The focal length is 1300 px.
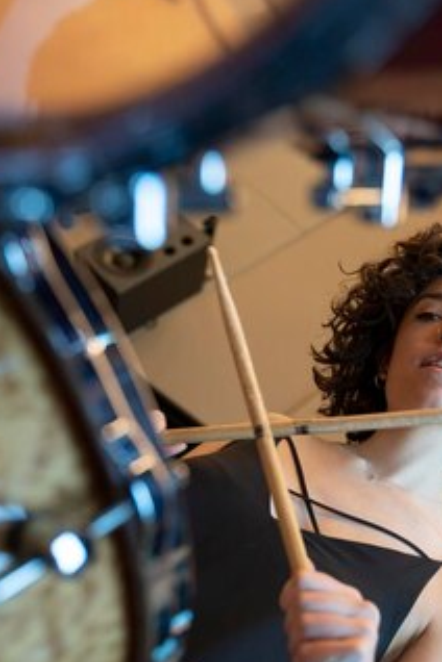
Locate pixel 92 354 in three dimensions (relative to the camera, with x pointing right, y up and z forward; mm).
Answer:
(-51, -10, 526)

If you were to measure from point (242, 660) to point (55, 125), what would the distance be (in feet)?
1.70

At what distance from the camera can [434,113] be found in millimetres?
473

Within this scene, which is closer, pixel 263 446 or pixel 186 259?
pixel 263 446

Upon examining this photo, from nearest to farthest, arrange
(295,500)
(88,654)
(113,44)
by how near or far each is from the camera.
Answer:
(113,44), (88,654), (295,500)

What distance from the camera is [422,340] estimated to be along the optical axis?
1.08 metres

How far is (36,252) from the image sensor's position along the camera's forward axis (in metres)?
0.52

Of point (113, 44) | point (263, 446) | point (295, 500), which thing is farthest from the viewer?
point (295, 500)

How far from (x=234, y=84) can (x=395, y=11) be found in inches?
2.2

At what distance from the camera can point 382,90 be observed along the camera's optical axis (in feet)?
1.47

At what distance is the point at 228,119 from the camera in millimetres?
401

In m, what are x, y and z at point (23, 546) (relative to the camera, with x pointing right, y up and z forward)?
(-0.08, -0.09, 0.53)

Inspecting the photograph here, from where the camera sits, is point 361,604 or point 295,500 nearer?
point 361,604

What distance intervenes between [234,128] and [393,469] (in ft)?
2.29

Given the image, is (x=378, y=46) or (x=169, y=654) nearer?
(x=378, y=46)

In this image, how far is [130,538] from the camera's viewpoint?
542 millimetres

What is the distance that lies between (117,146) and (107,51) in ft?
0.18

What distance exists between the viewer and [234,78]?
39cm

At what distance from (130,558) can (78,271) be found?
0.12 meters

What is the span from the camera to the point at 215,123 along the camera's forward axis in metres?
0.40

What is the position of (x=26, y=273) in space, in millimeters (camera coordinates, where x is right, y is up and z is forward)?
(-76, 22, 516)

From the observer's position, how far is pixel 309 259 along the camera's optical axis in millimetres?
1704
